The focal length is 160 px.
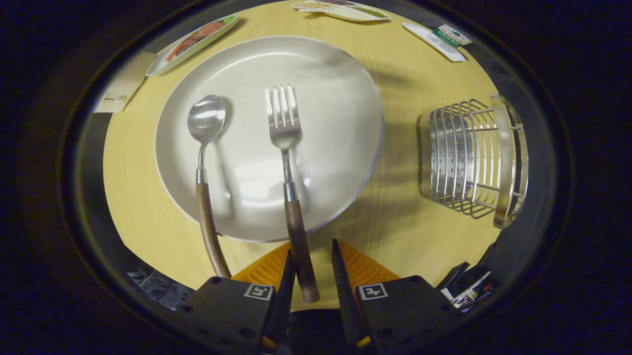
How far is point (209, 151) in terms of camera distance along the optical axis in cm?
12.5

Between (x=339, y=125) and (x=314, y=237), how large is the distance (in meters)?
0.120

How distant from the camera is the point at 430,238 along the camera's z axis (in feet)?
0.524

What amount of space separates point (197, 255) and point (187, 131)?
0.178m

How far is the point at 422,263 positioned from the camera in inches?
6.50

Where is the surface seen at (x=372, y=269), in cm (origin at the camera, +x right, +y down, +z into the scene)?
(3.5, 6.6, 9.1)

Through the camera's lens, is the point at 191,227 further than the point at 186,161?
Yes

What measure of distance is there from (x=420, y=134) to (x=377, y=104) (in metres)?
0.066

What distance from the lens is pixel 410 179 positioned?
14.7 cm

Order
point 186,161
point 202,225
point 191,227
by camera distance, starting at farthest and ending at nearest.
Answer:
point 191,227 → point 186,161 → point 202,225

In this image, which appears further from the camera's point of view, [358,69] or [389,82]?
[389,82]

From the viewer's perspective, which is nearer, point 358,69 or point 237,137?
point 358,69

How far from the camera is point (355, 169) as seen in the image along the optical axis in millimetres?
118

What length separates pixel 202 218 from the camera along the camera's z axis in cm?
9.8

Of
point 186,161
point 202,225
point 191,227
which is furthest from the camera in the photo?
point 191,227

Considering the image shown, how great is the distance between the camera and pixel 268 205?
0.429 feet

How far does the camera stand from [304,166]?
0.133 meters

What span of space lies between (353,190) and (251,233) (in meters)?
0.086

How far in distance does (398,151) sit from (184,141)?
0.217 meters

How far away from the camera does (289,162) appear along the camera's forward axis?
0.411 feet

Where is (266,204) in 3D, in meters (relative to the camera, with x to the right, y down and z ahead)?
(-0.045, 0.020, 0.131)

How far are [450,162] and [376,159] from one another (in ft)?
0.222

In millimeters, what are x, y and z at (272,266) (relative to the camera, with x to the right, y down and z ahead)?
(-33, 66, 96)
